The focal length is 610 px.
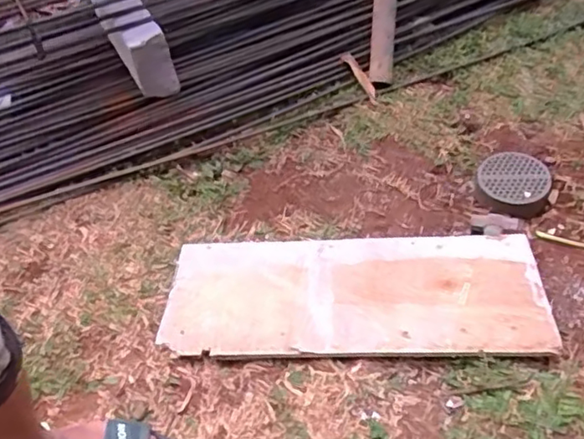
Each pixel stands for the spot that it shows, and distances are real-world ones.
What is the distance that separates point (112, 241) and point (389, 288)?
0.648 m

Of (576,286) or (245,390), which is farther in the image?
(576,286)

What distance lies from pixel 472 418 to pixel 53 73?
1571 mm

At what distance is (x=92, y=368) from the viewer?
1.155 metres

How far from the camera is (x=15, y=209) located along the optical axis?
4.951ft

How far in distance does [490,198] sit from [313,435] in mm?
747

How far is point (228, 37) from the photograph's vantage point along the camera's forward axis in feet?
6.598

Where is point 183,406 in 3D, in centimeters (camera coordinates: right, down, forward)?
(-19.5, 33.7, 109.2)

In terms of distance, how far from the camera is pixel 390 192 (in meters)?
1.491

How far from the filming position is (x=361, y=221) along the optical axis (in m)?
1.432

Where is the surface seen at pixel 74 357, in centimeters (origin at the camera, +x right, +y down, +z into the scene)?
(-42.5, 26.9, 118.3)

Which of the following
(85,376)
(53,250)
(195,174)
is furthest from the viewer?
(195,174)

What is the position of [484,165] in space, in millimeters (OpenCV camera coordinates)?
(475, -134, 1500)

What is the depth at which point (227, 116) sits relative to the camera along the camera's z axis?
1.780 meters

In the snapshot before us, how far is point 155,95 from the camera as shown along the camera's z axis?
67.32 inches

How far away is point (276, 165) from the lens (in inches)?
63.17

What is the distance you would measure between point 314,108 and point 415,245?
62.3 cm

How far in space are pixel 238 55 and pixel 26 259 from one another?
951mm

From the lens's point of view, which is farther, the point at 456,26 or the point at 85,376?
the point at 456,26

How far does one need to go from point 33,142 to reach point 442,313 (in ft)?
3.984

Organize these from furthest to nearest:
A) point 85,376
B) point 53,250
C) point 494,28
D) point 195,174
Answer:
point 494,28
point 195,174
point 53,250
point 85,376

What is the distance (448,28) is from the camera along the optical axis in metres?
1.877

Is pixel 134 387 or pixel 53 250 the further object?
pixel 53 250
